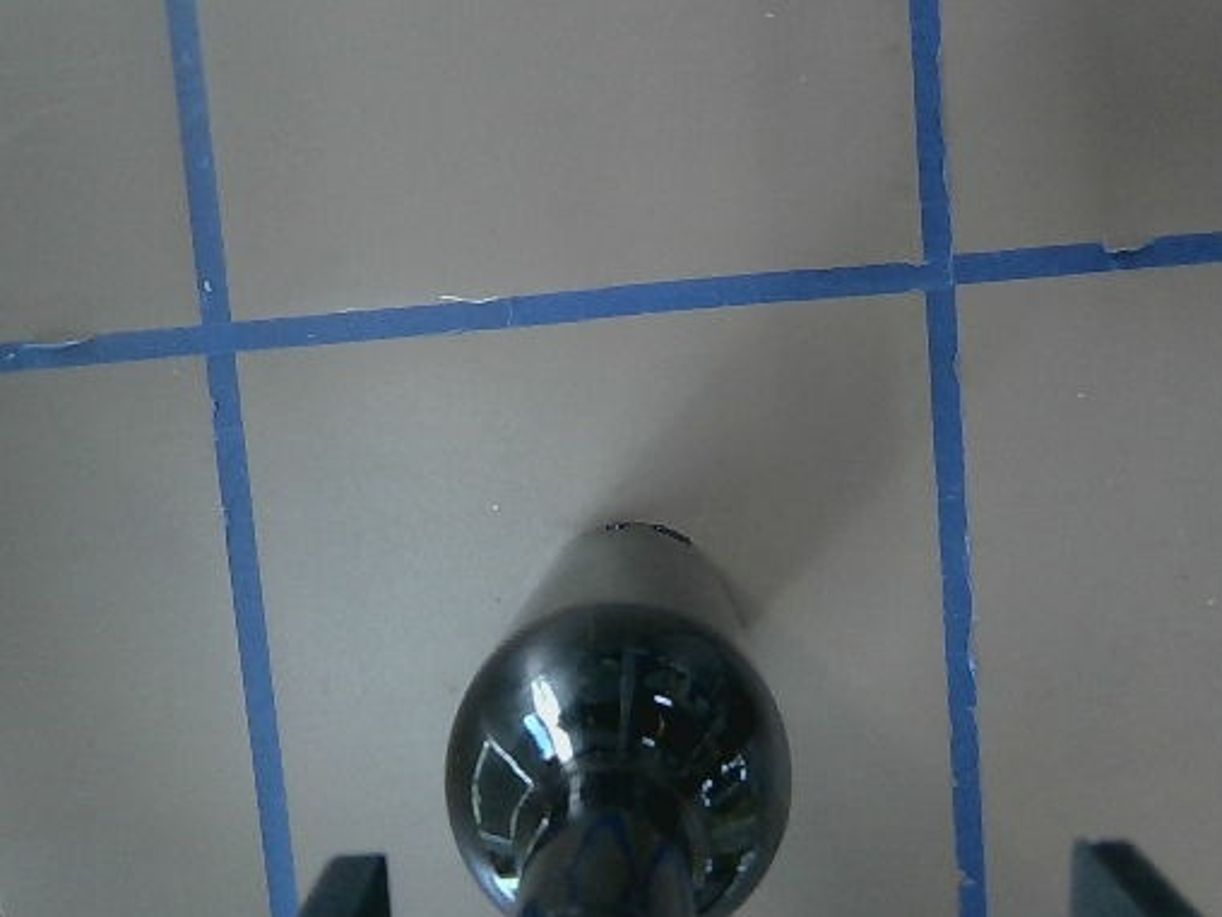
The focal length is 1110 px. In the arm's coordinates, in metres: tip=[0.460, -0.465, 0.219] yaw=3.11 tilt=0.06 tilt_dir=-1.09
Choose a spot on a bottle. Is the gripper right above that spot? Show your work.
Bottle: at (624, 776)
Spot straight below the gripper: (711, 750)
Error right in the picture ≈ -0.017 m
Error up in the picture ≈ -0.001 m
Picture right, in the arm's axes = (cos(yaw), sin(yaw)) = (cos(3.11), sin(3.11)) = (-1.000, 0.032)
Picture up, in the arm's axes = (-sin(yaw), cos(yaw)) = (-0.032, -1.000)
Move = error right · picture right + error up · picture up = -0.017 · (-1.000, 0.032) + (-0.001) · (-0.032, -1.000) = (0.017, 0.000) m
Target = tip + move = (0.460, -0.465) + (0.017, 0.000) = (0.477, -0.465) m
Length of the move = √(0.017² + 0.000²) = 0.017 m
Lined up (within 0.02 m)? 0.017 < 0.02, so yes
